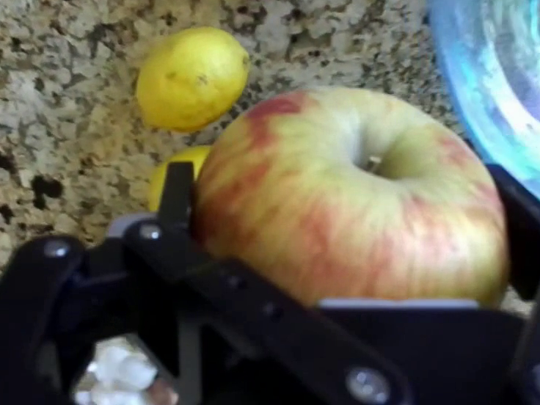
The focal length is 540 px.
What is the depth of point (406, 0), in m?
0.325
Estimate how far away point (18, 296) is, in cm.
9.5
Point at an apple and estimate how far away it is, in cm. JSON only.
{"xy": [349, 207], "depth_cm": 11.4}
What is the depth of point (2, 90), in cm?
36.3
